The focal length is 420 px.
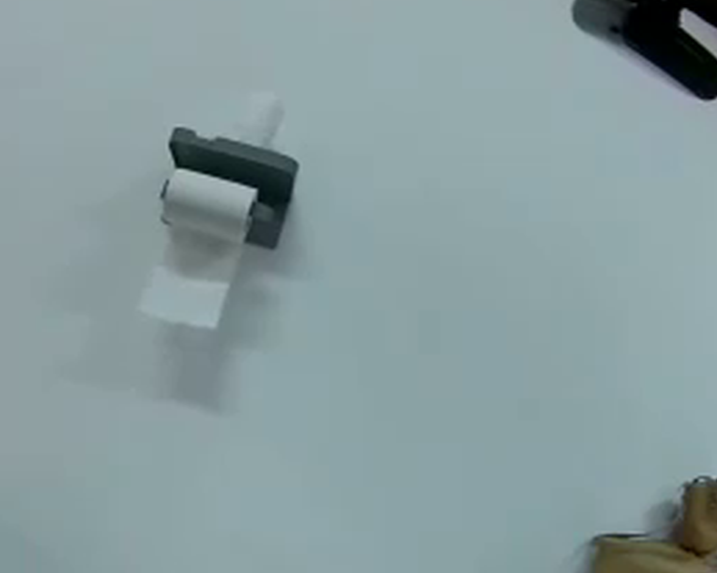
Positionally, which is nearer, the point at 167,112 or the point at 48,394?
the point at 48,394

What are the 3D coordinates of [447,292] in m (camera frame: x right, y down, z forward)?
(0.143, 0.006, 0.690)

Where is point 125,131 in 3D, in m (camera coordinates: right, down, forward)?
(-0.352, -0.253, 0.642)

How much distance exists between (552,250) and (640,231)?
0.889ft

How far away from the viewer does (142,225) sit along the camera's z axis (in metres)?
0.614

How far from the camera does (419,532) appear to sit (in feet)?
1.900

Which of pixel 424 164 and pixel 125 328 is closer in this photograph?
pixel 125 328

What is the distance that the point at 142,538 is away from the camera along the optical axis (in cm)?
49.7

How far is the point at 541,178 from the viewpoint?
0.793 meters

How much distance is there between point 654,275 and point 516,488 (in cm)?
58.0

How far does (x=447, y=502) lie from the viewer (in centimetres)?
60.2

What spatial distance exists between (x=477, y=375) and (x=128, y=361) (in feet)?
1.751

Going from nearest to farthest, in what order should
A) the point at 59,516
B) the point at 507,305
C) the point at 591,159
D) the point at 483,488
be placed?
1. the point at 59,516
2. the point at 483,488
3. the point at 507,305
4. the point at 591,159

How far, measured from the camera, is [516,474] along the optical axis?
2.100 ft

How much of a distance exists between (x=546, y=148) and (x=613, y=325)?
14.90 inches

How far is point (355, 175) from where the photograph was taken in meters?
0.704

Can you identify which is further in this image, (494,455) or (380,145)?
(380,145)

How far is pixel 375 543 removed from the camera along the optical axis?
22.08 inches

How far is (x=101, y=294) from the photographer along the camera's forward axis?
0.577m

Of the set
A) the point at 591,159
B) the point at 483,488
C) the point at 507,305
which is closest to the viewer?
the point at 483,488

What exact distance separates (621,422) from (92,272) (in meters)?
0.966

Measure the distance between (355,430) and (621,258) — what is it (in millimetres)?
655

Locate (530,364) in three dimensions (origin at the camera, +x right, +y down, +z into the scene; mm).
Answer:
(302, 125, 695)
